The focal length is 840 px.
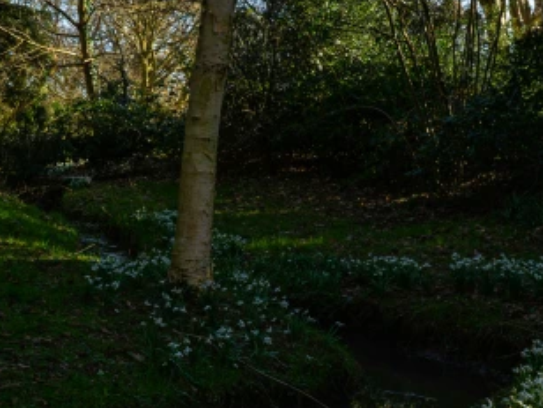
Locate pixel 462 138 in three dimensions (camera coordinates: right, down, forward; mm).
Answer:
(3196, -1079, 15122)

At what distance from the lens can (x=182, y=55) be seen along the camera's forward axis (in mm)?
25024

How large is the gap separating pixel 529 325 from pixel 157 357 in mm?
4206

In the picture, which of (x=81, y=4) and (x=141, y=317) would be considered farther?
(x=81, y=4)

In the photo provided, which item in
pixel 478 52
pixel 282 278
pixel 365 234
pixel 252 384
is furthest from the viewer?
pixel 478 52

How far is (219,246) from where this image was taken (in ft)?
38.6

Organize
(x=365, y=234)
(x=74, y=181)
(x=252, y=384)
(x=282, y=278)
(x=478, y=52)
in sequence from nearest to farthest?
(x=252, y=384), (x=282, y=278), (x=365, y=234), (x=478, y=52), (x=74, y=181)

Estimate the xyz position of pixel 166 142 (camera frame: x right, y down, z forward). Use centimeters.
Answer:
(-262, -153, 2088)

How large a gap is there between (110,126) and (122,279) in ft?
45.1

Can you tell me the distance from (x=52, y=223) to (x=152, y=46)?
1600 centimetres

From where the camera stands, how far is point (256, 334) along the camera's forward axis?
7.39 metres

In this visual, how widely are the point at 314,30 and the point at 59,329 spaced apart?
1291 centimetres

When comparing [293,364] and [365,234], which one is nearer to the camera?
[293,364]

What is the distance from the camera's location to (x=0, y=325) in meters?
6.89

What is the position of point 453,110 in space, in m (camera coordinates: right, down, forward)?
(3.21, -1.64, 15.96)

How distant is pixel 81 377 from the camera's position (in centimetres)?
600

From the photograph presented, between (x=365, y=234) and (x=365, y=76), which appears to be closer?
(x=365, y=234)

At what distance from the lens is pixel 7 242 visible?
10.6 meters

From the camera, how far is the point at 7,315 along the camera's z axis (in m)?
7.26

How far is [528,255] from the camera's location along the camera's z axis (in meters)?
11.7

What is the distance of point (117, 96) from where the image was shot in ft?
73.2

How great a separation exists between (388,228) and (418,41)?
4985 millimetres

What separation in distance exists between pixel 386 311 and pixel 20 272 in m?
4.15
